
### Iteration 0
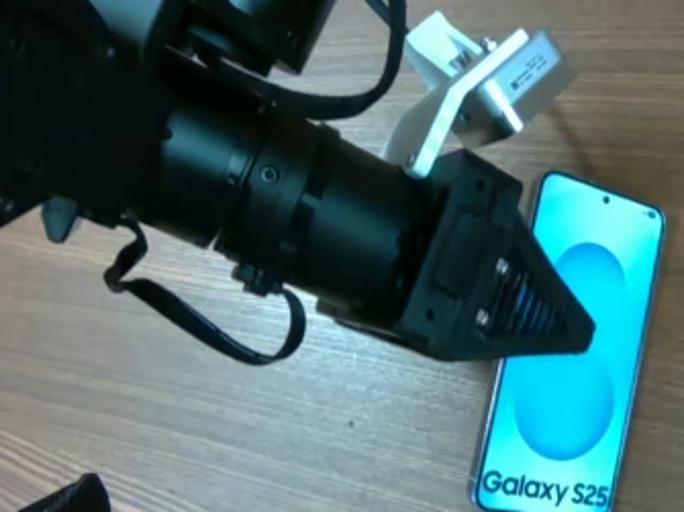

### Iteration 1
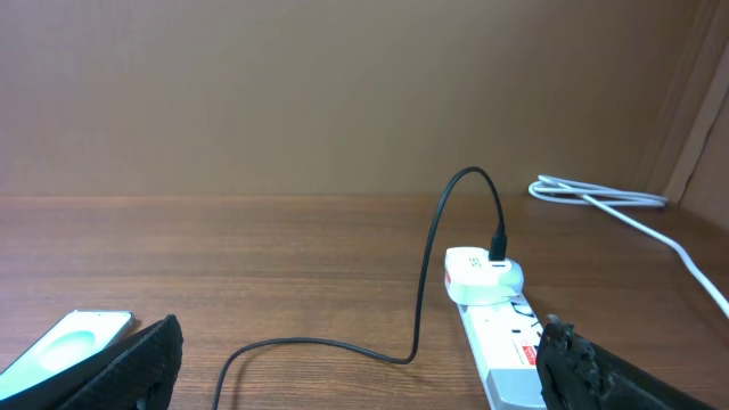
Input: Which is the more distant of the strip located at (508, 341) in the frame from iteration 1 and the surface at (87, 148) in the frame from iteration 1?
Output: The surface at (87, 148) in the frame from iteration 1 is deeper.
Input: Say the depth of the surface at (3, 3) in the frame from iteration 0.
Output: The surface at (3, 3) in the frame from iteration 0 sits about 151 mm away.
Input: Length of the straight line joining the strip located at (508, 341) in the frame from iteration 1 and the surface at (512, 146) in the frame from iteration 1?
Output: Somewhere around 398 mm.
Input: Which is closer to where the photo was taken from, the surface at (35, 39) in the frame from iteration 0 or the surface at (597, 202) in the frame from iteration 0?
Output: The surface at (35, 39) in the frame from iteration 0.
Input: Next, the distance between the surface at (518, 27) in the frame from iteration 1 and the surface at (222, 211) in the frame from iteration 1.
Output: I'd say 530 mm.
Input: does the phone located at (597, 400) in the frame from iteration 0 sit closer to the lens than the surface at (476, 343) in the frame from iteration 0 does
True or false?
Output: false
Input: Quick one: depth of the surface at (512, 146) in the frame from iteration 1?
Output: Its depth is about 621 mm.
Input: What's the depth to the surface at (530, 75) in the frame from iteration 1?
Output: Estimated at 571 mm.
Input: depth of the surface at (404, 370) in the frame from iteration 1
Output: 313 mm.
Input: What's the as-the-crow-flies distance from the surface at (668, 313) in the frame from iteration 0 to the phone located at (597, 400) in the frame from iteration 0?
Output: 56 mm or so.
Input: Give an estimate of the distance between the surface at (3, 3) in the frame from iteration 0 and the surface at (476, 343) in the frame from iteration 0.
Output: Just about 169 mm.
